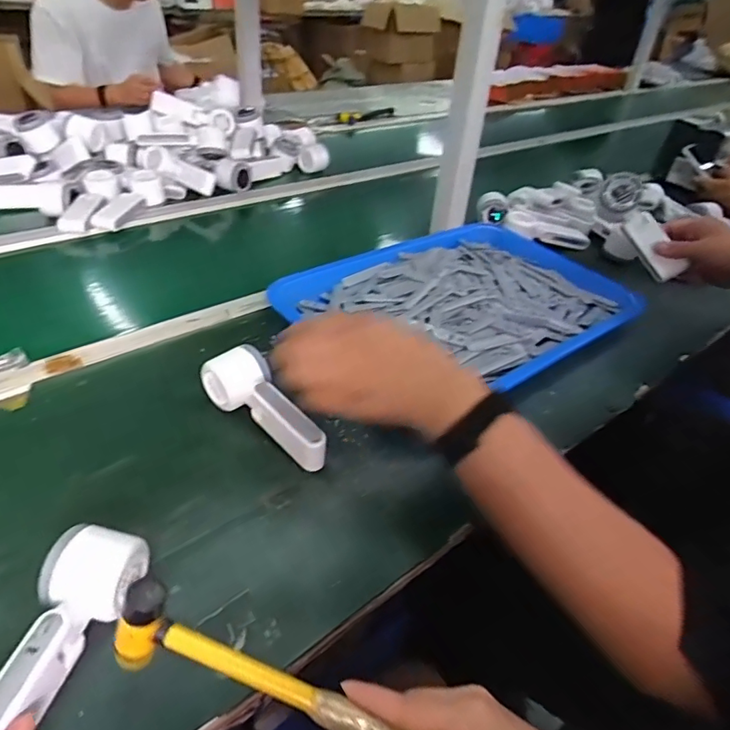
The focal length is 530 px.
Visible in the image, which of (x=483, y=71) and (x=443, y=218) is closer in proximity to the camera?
(x=483, y=71)

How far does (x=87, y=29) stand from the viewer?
5.093ft

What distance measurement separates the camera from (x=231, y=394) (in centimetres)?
54.4

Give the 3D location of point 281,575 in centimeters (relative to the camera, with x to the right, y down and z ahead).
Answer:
(-7.3, 18.1, 45.5)

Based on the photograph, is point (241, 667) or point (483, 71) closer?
point (241, 667)

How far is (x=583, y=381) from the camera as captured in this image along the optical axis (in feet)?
2.10

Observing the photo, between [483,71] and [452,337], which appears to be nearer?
[452,337]

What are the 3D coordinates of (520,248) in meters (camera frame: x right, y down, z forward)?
(0.266, -0.200, 0.901)

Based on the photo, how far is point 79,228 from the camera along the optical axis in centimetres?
83.4

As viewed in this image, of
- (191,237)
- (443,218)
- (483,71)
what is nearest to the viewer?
(483,71)

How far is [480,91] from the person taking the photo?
0.76m

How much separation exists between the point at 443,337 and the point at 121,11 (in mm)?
1588

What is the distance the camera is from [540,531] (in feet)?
1.31

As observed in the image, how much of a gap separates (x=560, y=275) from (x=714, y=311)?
0.24 meters

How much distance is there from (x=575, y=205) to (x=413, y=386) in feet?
2.38

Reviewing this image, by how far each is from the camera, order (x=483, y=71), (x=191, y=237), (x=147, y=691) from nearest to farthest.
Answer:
(x=147, y=691) < (x=483, y=71) < (x=191, y=237)

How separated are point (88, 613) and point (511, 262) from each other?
730 mm

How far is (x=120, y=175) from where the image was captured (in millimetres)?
953

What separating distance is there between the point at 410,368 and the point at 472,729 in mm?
250

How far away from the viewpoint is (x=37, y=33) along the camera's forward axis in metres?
1.55

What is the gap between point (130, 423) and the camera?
1.737ft

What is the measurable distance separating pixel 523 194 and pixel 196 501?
2.920 feet

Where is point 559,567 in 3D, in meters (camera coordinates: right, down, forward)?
(0.145, 0.151, 0.396)
